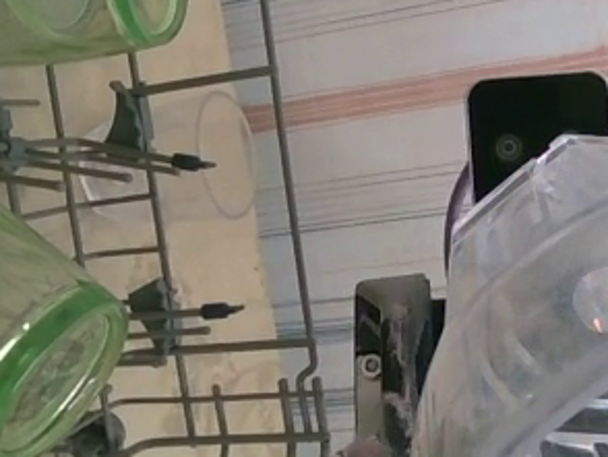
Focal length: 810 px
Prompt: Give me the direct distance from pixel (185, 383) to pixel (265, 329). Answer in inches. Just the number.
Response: 10.9

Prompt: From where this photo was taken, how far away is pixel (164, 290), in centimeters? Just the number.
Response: 47.2

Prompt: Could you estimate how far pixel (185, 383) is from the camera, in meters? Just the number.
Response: 0.497

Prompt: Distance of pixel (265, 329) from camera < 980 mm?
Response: Yes.

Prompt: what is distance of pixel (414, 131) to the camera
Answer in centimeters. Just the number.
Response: 77.8

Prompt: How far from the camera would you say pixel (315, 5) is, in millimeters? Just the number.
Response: 788

